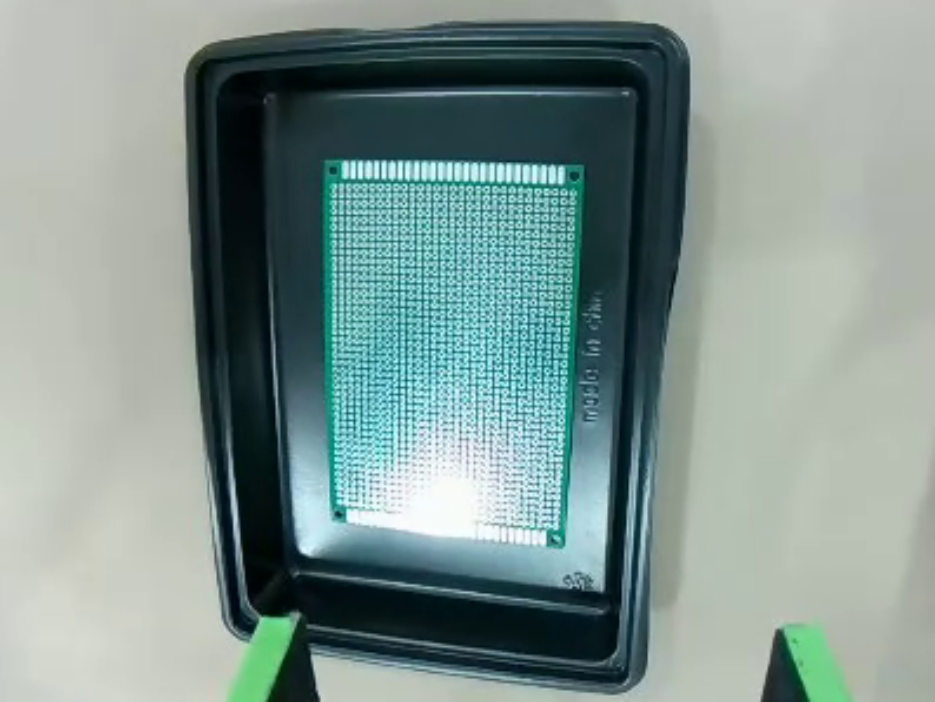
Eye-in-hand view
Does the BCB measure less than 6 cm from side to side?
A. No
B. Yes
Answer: A
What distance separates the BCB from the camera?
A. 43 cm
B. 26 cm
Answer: B
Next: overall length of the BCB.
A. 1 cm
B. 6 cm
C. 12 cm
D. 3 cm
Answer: C
